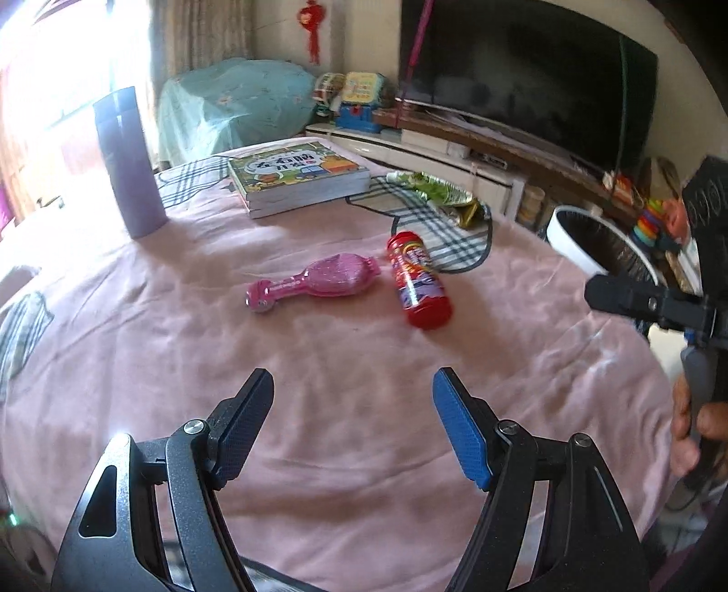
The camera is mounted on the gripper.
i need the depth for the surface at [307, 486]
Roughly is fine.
5 inches
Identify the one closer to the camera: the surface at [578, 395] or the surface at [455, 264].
The surface at [578, 395]
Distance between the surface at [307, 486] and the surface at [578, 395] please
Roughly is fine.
8 inches
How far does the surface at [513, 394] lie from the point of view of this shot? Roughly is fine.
6 inches
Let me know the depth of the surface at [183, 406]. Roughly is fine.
6 inches
